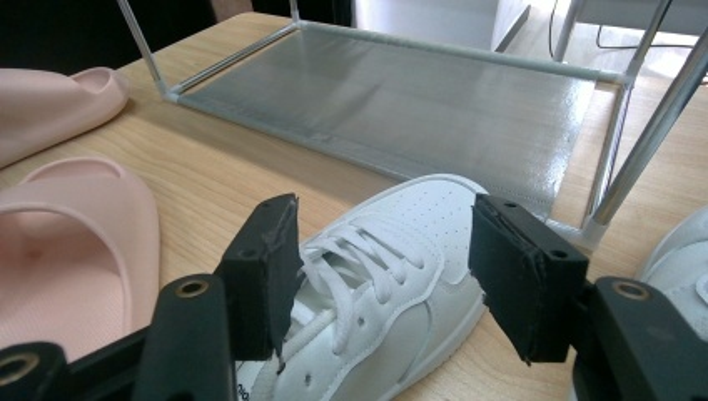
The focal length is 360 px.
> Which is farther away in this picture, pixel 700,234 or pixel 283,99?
pixel 283,99
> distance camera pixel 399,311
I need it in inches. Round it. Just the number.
6
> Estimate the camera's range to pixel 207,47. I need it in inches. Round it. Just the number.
22
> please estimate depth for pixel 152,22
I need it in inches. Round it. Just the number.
48
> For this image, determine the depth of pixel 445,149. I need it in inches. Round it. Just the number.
13
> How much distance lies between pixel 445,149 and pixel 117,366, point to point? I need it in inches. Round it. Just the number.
12
